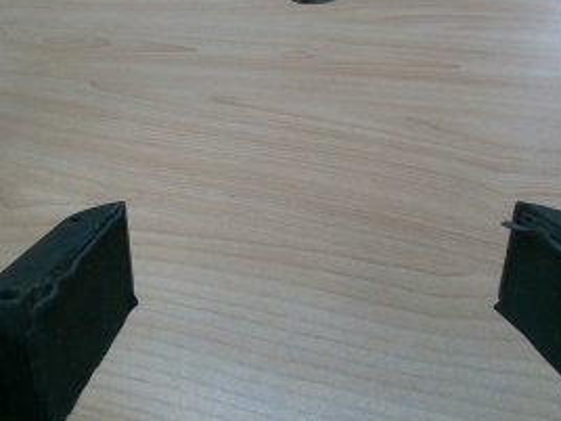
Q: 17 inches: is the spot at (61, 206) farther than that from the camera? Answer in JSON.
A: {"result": false}
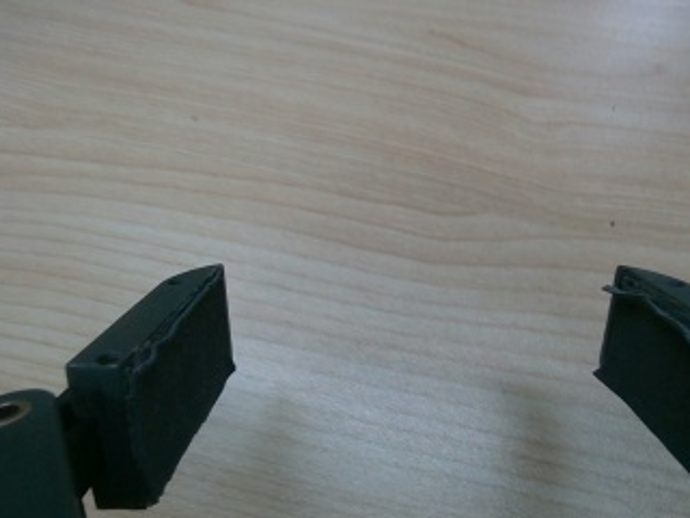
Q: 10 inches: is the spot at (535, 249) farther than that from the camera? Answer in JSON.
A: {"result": false}
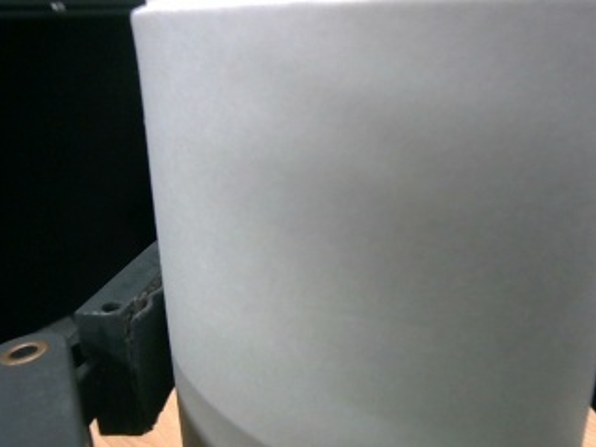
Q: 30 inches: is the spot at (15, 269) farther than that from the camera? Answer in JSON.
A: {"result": true}
